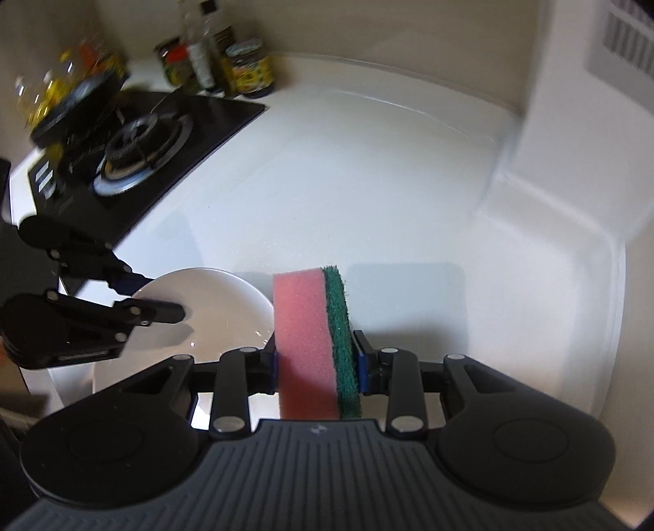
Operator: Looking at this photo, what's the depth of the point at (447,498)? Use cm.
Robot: Depth: 3.5cm.
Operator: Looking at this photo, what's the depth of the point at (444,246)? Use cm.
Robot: Depth: 28.2cm.
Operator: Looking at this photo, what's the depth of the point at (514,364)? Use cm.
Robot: Depth: 21.5cm.
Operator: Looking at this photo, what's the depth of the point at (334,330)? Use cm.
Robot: Depth: 10.9cm.
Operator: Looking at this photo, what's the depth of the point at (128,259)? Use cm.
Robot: Depth: 33.0cm.
